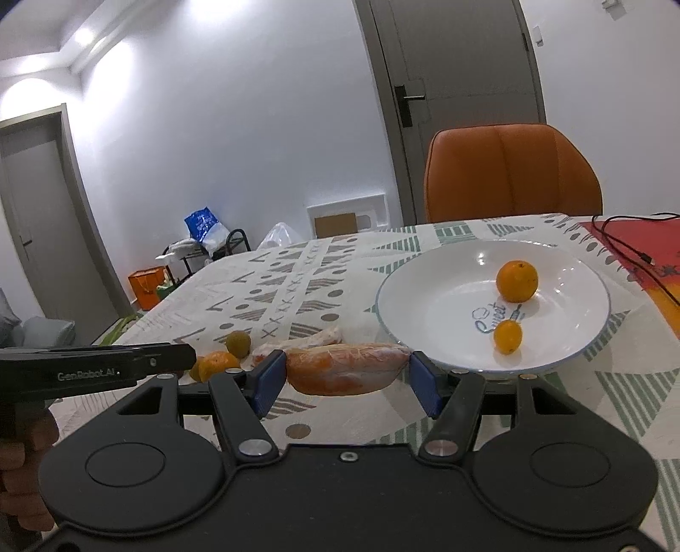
Operator: Which of pixel 505,197 and pixel 573,423 is at the greater distance from the camera? Tell me briefly.
Robot: Ranking pixel 505,197 and pixel 573,423 by depth, the farther comes out as pixel 505,197.
Operator: Where along the depth axis is pixel 168,102, counting from the camera? Use m. Tell me briefly.
Robot: In camera coordinates, pixel 168,102 has a depth of 1.63 metres.
Operator: Need to know if pixel 596,264 is further from the camera than pixel 182,187.
Robot: No
Operator: Distance from pixel 168,102 to pixel 182,187? Use m. Tell me briefly.
Robot: Pixel 168,102 lies at a distance from pixel 182,187 of about 0.63 metres.
Operator: If I drew a straight line from pixel 114,97 to pixel 198,211, how long would it be? Use m. Tell me briefly.
Robot: The vector from pixel 114,97 to pixel 198,211 has a length of 1.32 metres.
